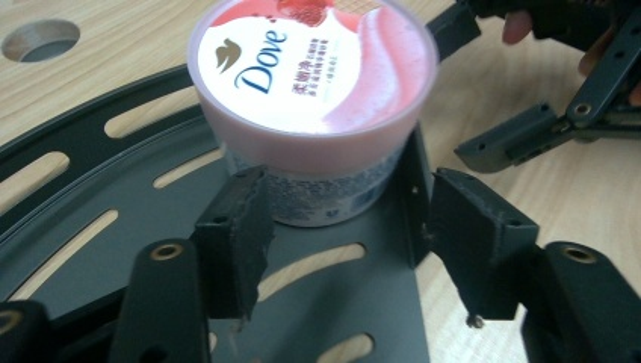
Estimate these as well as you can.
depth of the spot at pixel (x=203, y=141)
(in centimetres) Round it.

19 cm

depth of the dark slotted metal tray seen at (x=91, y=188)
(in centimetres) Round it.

17 cm

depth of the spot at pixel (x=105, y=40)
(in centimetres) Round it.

24 cm

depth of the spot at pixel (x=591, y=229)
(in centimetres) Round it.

17 cm

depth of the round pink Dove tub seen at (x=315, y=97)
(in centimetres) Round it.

11 cm

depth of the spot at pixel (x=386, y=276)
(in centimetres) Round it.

15 cm

